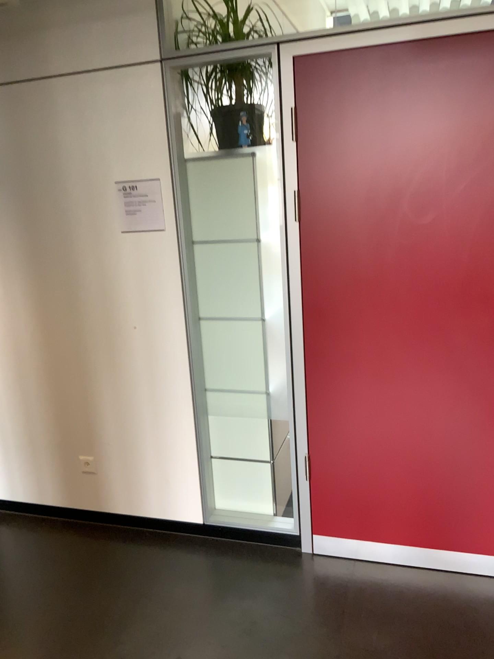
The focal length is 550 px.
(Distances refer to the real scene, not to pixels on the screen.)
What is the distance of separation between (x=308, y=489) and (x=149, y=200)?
1434mm

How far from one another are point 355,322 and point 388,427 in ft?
1.53

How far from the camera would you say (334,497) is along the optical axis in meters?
2.43

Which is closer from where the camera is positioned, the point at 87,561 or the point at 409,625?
the point at 409,625

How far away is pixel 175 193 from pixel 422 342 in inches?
46.3

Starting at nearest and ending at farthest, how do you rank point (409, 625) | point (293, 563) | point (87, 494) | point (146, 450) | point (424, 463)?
point (409, 625) < point (424, 463) < point (293, 563) < point (146, 450) < point (87, 494)

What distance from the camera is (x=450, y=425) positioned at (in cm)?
220

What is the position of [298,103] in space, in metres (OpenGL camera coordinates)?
(0.20, 0.82, -2.06)

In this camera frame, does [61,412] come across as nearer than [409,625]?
No

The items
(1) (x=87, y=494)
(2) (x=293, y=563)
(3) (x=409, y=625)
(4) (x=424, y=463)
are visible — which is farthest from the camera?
(1) (x=87, y=494)

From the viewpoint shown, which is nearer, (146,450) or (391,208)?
(391,208)

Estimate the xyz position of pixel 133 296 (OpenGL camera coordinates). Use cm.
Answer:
(-50, 12, -247)

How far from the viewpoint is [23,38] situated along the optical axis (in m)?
2.32

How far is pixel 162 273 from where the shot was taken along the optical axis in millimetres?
2395

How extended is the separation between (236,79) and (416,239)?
3.52 ft

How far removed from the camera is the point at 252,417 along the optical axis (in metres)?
2.57

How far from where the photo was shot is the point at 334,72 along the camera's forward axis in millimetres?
1999

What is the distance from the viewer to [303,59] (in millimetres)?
2018

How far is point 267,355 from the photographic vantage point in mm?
2438

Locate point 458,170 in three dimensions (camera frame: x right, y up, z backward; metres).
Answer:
(0.76, 0.54, -1.96)

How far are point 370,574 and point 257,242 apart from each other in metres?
1.48

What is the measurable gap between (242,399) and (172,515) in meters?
0.70

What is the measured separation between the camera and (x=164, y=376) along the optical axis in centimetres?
251
